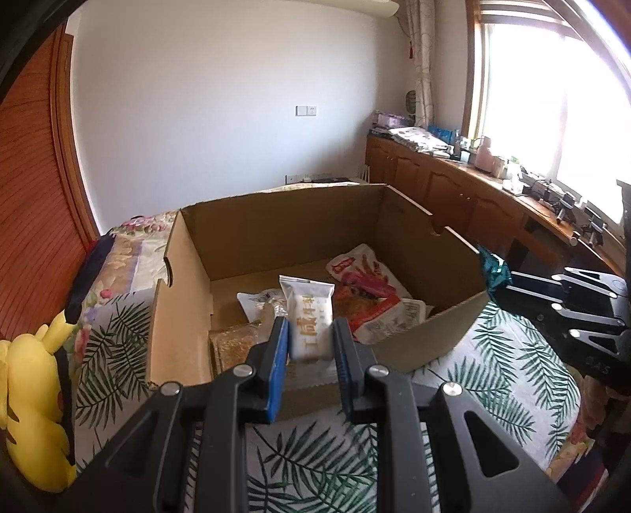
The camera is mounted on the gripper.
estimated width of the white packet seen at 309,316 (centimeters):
2.3
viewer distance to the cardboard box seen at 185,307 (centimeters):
20.5
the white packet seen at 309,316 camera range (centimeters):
12.2
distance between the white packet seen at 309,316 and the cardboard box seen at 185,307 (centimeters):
14.7
